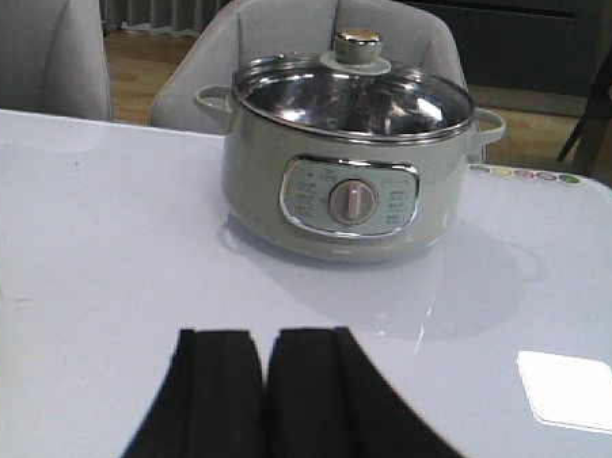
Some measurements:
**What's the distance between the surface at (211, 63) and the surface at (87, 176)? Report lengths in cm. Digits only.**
32.0

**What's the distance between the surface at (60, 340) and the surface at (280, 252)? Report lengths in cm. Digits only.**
22.8

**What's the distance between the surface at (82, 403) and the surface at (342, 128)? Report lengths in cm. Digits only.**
31.5

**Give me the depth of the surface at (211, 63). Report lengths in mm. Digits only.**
979

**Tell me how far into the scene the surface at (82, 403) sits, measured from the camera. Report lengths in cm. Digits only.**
46.1

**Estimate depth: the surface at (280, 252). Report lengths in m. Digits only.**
0.656

